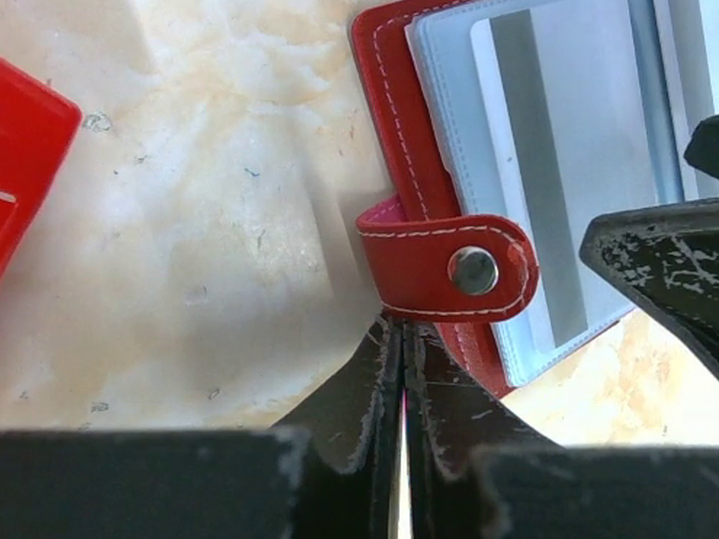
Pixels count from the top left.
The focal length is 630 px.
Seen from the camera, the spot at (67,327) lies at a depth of 12 centimetres.
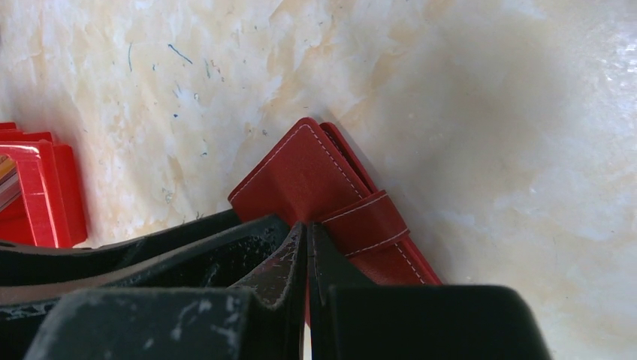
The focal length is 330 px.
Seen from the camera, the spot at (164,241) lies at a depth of 17 centimetres.
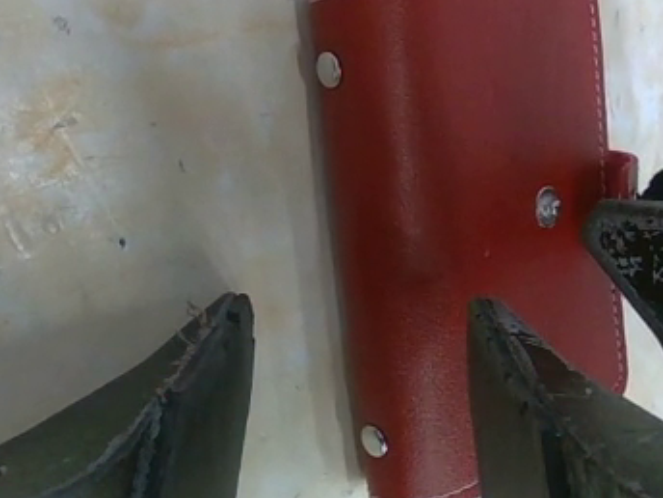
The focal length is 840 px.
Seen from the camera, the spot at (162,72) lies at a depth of 14 centimetres.
